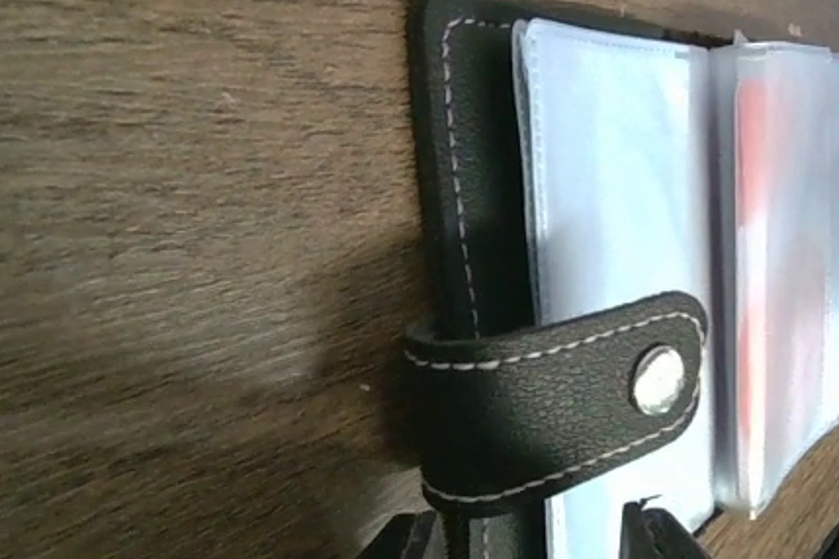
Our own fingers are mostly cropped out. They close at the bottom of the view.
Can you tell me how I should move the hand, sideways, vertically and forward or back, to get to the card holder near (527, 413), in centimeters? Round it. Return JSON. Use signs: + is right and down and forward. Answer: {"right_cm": 0, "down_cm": -2, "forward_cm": 0}
